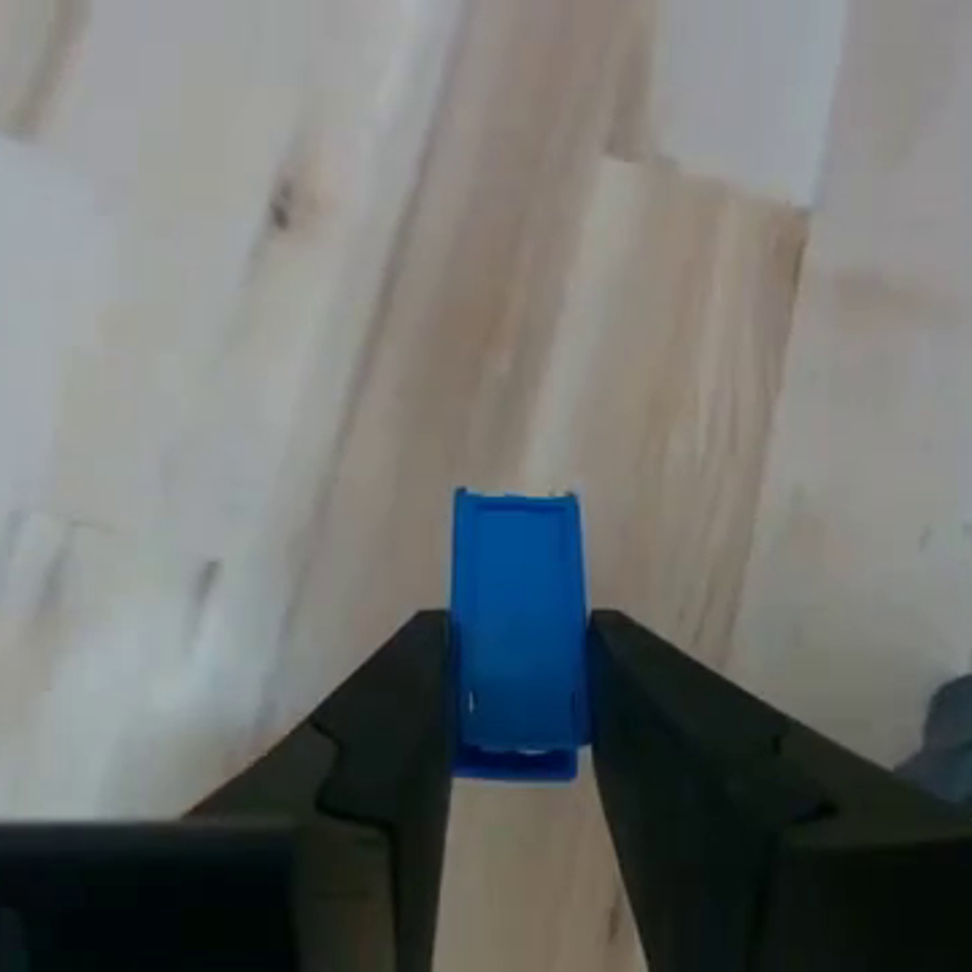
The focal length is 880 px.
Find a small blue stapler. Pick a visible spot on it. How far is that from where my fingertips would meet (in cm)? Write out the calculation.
Where the fingertips would meet: pixel (527, 647), depth ~ 11.0 cm
Small blue stapler: pixel (517, 635), depth ~ 10.7 cm
Forward = object depth - fingertip depth = 10.7 - 11.0 = -0.3 cm
Right of the fingertips ~ -0.1 cm
Down from the fingertips ~ -0.2 cm
Straight-line distance = sqrt(forward**2 + right**2 + down**2) = sqrt((-0.3)**2 + (-0.1)**2 + (-0.2)**2) = 0.4 cm
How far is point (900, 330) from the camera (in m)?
0.170
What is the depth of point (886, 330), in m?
0.170
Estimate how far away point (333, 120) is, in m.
0.176
